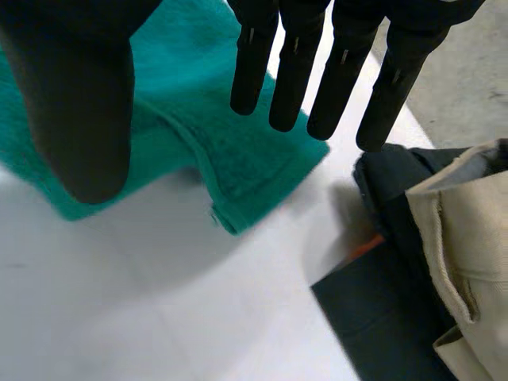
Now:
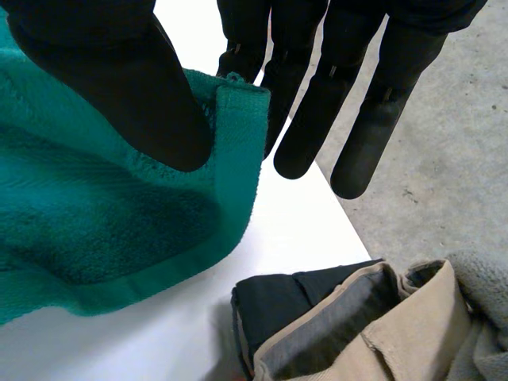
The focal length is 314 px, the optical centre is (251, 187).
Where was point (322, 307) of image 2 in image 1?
[448, 172]
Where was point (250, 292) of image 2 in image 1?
[379, 157]
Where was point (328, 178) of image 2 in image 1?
hidden
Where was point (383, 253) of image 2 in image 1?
hidden
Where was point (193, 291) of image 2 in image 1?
[311, 173]
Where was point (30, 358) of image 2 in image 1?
[206, 207]
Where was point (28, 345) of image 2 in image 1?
[202, 197]
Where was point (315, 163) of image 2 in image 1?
hidden
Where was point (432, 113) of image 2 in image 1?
out of view
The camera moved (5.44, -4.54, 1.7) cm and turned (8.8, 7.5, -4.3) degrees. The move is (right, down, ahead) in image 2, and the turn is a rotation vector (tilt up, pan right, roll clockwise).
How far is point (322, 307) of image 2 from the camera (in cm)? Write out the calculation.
Same point in image 1: (448, 172)
Lens distortion: small
Corrected for the turn = (448, 172) rotated by (-8.8, -7.5, 4.3) degrees = (395, 232)
Shift in y = 232 - 307 = -75 px
Pixels from centre = 232 - 187 = 45 px
Depth = (focal length * move down - pixels from centre * move ahead) / shift = (314 * (-4.54) - 45 * 1.7) / (-75) = (-1425.56 - 76.5) / (-75) = -1502.06 / (-75) = 20.0 cm
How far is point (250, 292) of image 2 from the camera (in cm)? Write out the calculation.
Same point in image 1: (379, 157)
Lens distortion: small
Corrected for the turn = (379, 157) rotated by (-8.8, -7.5, 4.3) degrees = (333, 213)
Shift in x = 333 - 250 = 83 px
Pixels from centre = 333 - 251 = 82 px
Depth = (focal length * move right - pixels from centre * move ahead) / shift = (314 * 5.44 - 82 * 1.7) / 83 = (1708.16 - 139.4) / 83 = 1568.76 / 83 = 18.9 cm
